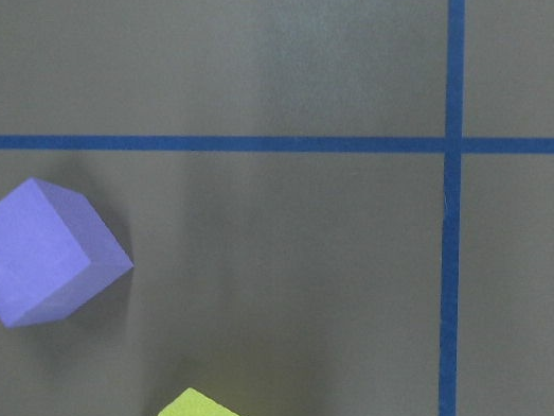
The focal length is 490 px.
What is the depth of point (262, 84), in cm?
31.7
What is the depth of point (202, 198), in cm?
31.9
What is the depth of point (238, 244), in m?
0.315
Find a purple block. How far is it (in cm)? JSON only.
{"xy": [39, 254], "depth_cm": 26.2}
